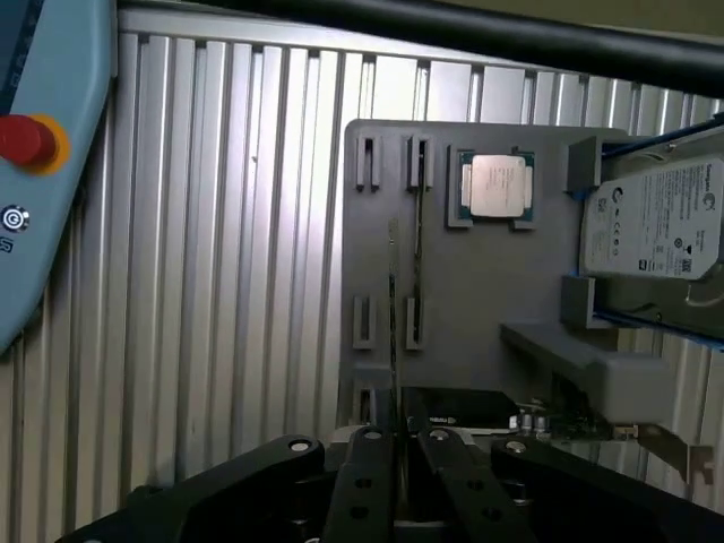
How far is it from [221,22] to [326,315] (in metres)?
0.222

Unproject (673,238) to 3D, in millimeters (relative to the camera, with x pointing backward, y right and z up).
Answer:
(-229, 163, 20)

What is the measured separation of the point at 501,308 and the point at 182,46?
0.294 metres

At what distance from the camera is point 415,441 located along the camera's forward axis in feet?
0.375

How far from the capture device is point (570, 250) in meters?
0.323

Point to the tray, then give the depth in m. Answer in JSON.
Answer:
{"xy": [476, 306], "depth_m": 0.322}

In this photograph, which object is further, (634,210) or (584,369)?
(634,210)

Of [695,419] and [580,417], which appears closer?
[580,417]

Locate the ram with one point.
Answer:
(391, 328)

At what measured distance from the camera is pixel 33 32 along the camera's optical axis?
0.889 ft

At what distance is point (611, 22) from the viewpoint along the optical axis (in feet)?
1.089

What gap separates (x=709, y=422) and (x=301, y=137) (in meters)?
0.384

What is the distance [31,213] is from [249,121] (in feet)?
0.499

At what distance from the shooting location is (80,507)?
32.8cm

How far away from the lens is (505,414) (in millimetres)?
258

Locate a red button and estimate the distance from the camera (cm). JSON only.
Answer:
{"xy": [24, 141], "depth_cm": 25.7}

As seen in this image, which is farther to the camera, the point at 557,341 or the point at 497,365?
the point at 497,365

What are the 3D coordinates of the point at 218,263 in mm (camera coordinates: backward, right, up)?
(-322, -103, 10)

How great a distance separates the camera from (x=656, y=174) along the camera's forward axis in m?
0.243

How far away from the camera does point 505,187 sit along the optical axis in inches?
12.01
